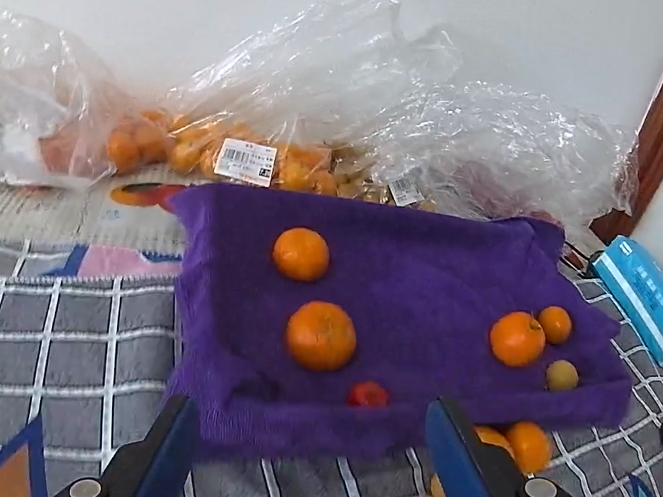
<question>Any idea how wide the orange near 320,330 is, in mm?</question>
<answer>Somewhere near 41 mm.</answer>
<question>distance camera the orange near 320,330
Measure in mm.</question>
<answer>It's about 250 mm away.</answer>
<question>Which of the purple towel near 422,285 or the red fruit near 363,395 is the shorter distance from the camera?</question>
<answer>The red fruit, it seems.</answer>
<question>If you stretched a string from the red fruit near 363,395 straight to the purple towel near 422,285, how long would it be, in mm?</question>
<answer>About 149 mm apart.</answer>
